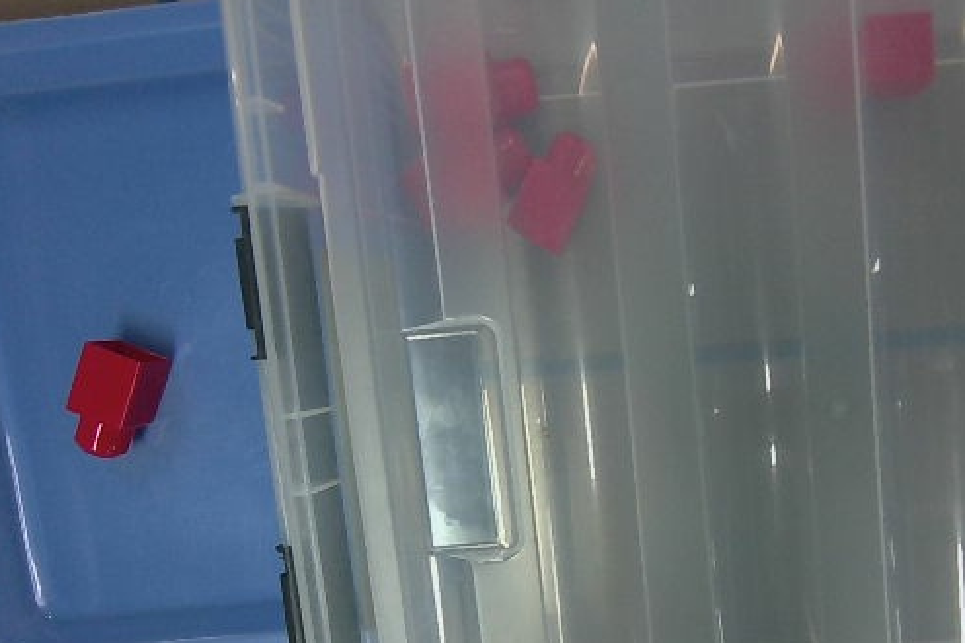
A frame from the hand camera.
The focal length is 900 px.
[request] What's the biggest dimension of the red block?
[reply] 6.2 cm.
[request] How far is the red block from where the picture was taken?
[reply] 46.3 cm.
